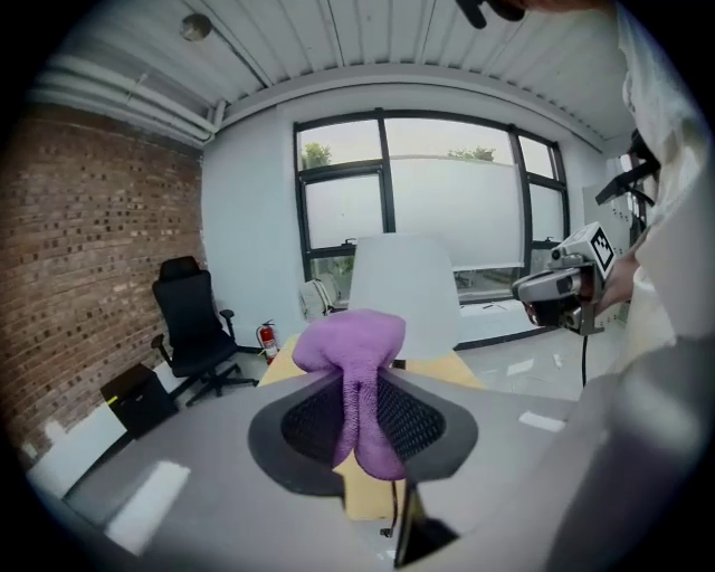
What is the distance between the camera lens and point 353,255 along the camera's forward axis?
1.72 meters

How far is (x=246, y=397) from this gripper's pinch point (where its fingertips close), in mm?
77

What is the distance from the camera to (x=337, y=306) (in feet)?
6.15

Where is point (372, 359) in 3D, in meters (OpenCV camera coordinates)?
(0.010, 0.046, 0.101)

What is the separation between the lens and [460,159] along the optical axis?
4.566ft

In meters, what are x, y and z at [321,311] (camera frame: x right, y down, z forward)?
(-0.337, 0.241, 1.574)

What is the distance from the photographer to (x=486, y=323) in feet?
4.74

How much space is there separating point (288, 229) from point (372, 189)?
2.994 ft

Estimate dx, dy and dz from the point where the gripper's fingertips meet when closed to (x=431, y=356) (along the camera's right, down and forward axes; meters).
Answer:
(0.093, 0.042, 0.095)

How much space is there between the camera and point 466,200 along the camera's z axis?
149.4 cm

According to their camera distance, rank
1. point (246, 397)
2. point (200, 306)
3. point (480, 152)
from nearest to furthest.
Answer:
point (246, 397), point (200, 306), point (480, 152)

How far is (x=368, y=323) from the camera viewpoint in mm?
115

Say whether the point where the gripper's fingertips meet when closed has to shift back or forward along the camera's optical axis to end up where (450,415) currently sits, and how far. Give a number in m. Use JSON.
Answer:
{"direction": "back", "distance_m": 0.051}

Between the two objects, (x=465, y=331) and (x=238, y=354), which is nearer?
(x=465, y=331)

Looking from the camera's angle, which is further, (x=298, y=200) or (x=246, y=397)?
(x=298, y=200)

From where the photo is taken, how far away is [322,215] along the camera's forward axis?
165.6 centimetres

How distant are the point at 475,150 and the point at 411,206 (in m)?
1.08

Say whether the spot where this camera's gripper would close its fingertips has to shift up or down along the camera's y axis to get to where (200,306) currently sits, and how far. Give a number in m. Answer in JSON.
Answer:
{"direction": "down", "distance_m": 0.119}

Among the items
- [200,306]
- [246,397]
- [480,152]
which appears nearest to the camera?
[246,397]

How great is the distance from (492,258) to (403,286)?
207.8 cm

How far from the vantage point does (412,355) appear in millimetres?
207

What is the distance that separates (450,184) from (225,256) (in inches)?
99.10

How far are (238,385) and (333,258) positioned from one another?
62.82 inches

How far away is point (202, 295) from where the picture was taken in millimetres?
1120

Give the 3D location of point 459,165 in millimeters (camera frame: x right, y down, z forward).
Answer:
(1109, -1294, 1411)

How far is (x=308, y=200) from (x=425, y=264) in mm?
1768

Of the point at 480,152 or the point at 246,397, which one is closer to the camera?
the point at 246,397
